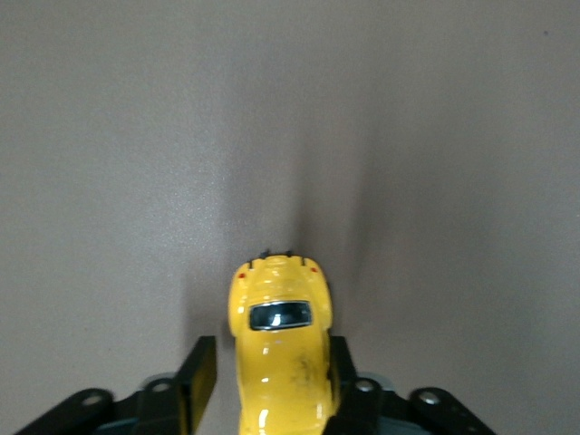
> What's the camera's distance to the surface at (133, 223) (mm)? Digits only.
166
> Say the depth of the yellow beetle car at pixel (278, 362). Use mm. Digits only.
131
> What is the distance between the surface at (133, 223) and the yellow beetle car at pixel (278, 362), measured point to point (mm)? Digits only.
94
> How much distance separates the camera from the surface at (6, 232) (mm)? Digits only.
164
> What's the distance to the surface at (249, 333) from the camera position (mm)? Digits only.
136
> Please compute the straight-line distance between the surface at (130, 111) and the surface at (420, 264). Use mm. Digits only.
156
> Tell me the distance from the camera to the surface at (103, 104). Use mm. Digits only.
162
